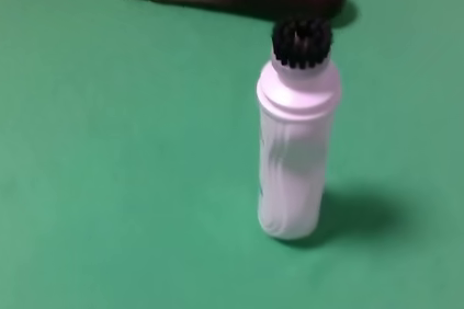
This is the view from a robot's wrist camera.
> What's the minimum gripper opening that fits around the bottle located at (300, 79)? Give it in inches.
Roughly 1.3 inches.
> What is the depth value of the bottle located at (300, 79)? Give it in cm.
About 29.9 centimeters from the camera.
